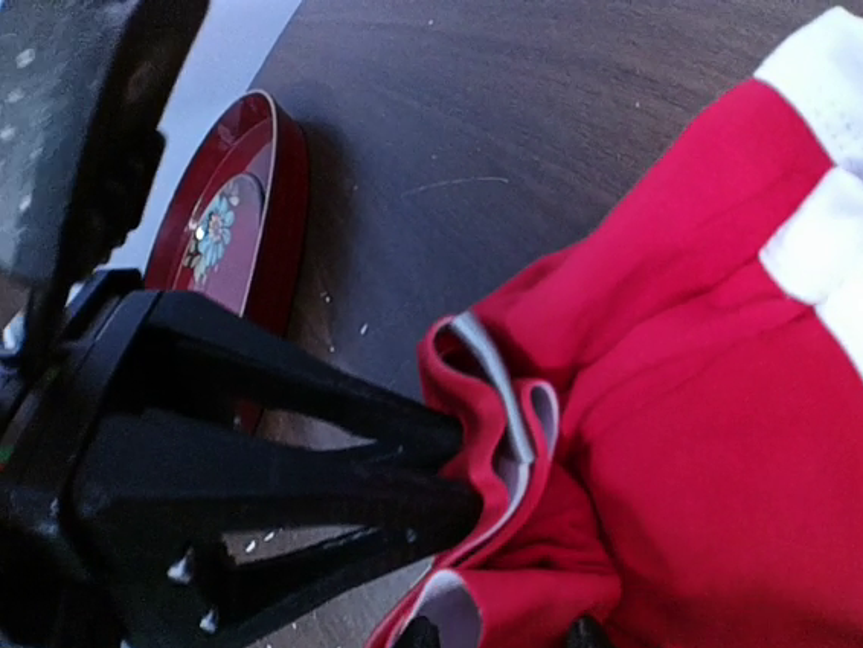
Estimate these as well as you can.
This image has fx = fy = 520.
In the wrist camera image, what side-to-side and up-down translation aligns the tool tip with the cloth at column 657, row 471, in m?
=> Aiming the tool tip at the cloth without moving forward requires 0.029 metres to the right and 0.031 metres up.
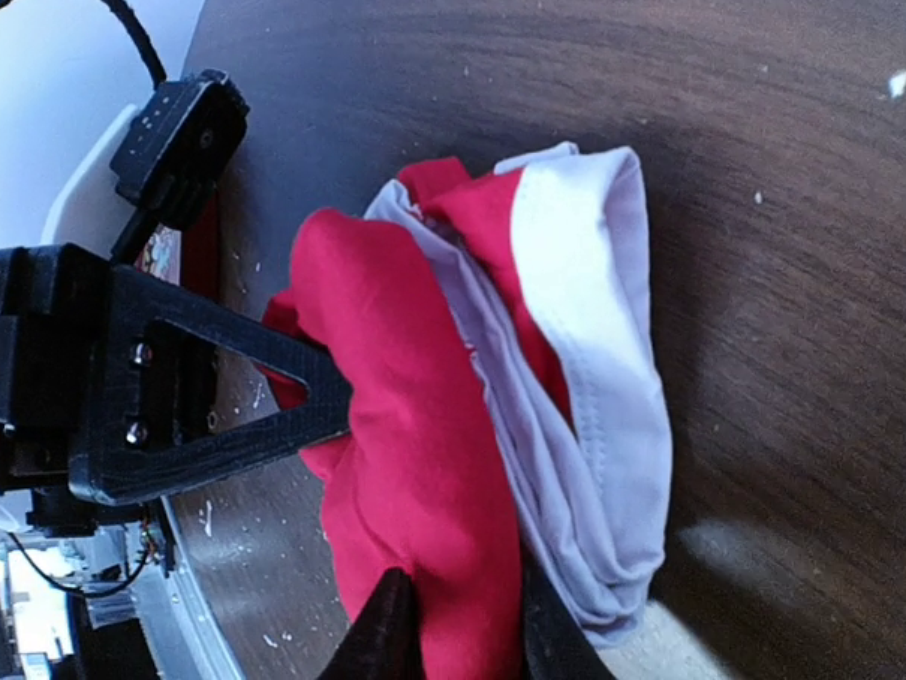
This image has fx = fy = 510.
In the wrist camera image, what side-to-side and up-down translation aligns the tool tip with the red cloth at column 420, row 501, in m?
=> Aiming the tool tip at the red cloth at column 420, row 501 without moving forward requires 0.007 metres to the left and 0.028 metres up.
